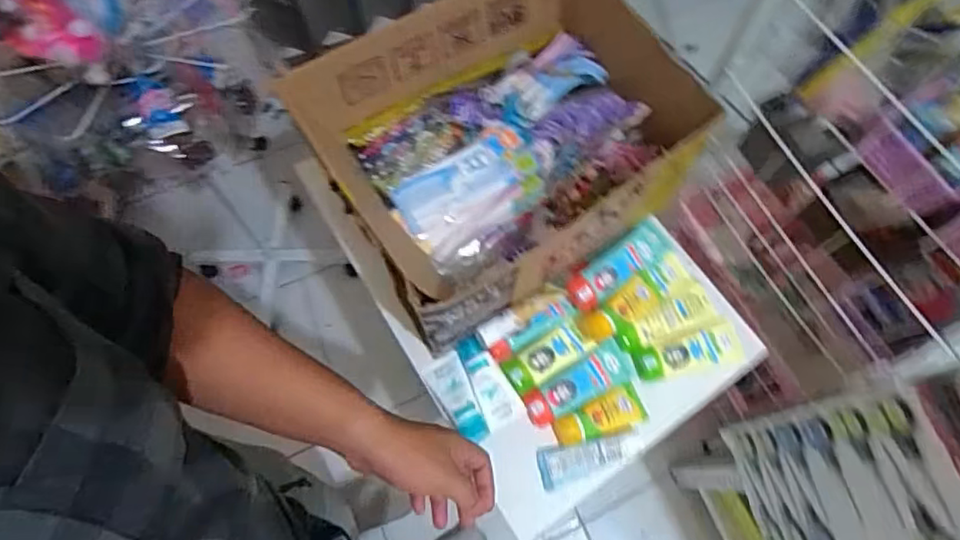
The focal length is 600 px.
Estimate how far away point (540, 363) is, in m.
0.747
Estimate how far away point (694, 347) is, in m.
0.758
